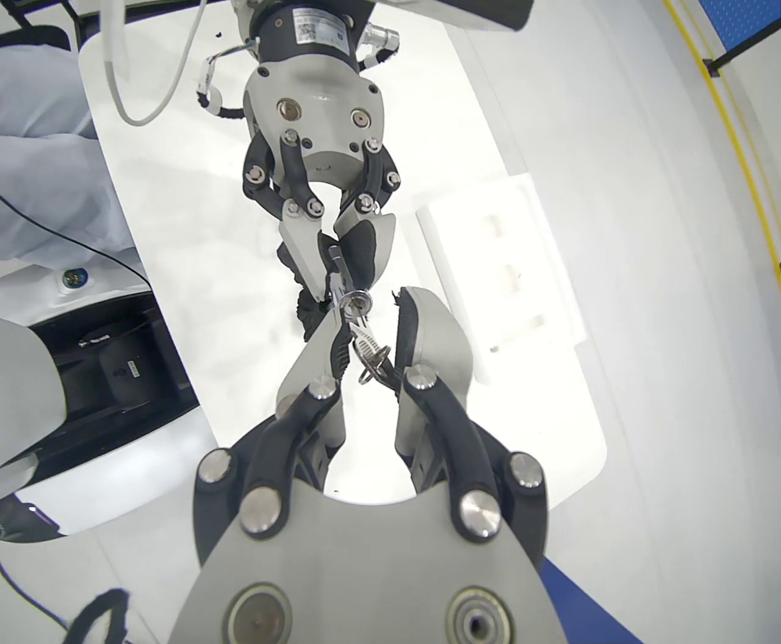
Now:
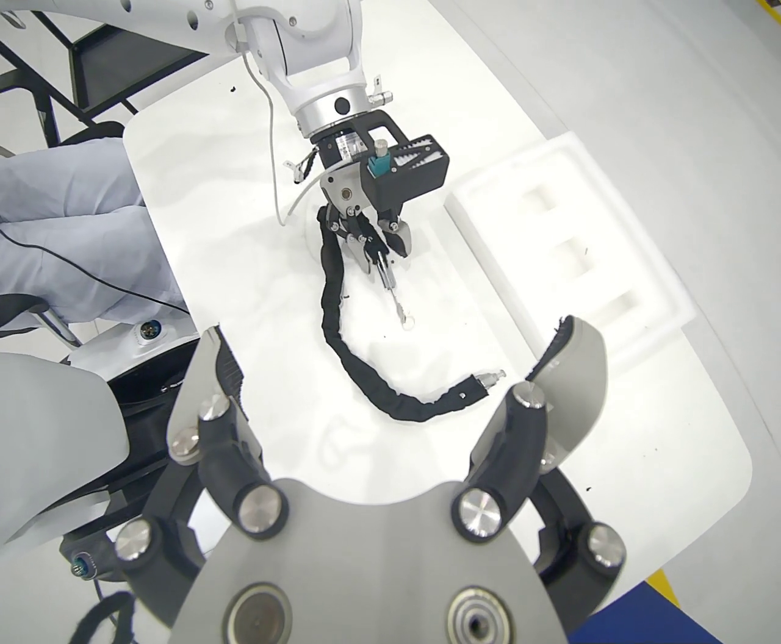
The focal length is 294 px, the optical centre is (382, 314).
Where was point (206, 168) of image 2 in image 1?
[177, 118]
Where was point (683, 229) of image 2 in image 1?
[589, 256]
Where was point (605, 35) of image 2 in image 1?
[570, 65]
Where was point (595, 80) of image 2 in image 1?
[551, 106]
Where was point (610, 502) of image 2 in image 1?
hidden
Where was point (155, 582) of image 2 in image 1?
on the gripper
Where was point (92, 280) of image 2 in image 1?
[16, 216]
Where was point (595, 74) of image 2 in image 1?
[553, 101]
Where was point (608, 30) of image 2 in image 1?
[573, 61]
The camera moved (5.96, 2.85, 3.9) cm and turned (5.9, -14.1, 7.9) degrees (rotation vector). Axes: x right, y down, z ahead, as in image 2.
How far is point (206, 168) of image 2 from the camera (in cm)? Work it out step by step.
In image 1: (177, 118)
Lens distortion: too large to triangulate
Depth ≈ 45.3 cm
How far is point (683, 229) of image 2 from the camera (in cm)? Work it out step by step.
In image 1: (589, 256)
Lens distortion: too large to triangulate
Depth ≈ 103.3 cm
